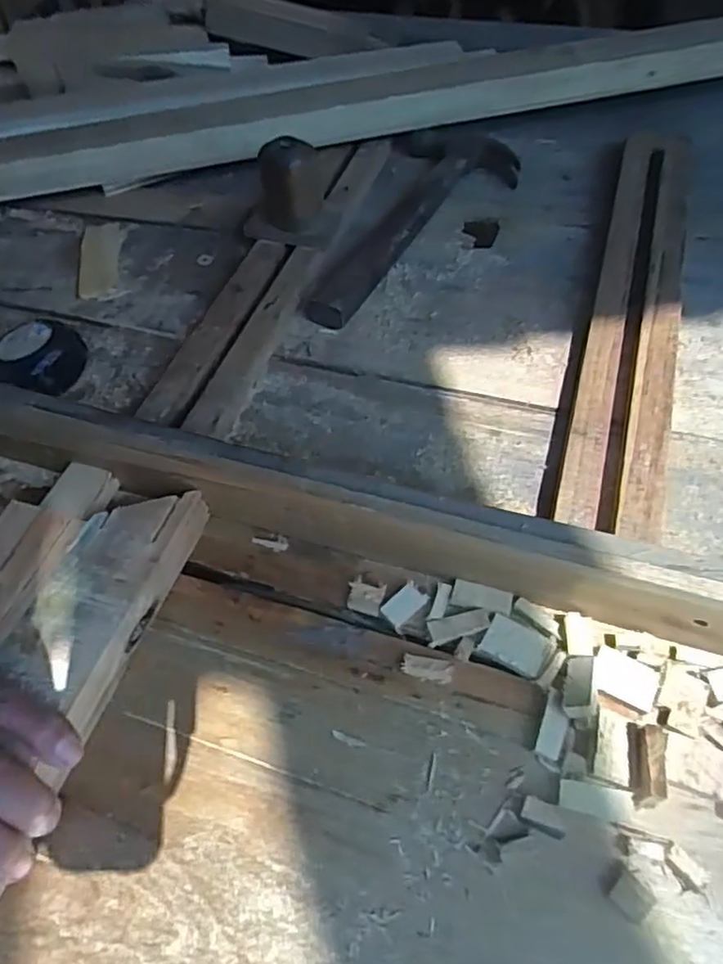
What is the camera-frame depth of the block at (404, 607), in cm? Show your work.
Edge pixels: (419, 588), (387, 622)
Real span across the line of sight ≈ 2.5 cm
Span in pixels = √((419 − 387)² + (622 − 588)²) = 47 px
Focal length ≈ 630 px
Distance from the camera = focal length × real span / span in pixels = 630 × 2.5 / 47 = 33.5 cm
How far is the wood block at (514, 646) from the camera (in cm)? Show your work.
Edge pixels: (484, 633), (547, 663)
Real span across the line of sight ≈ 3.6 cm
Span in pixels = √((547 − 484)² + (663 − 633)²) = 70 px
Distance from the camera = focal length × real span / span in pixels = 630 × 3.6 / 70 = 32.4 cm
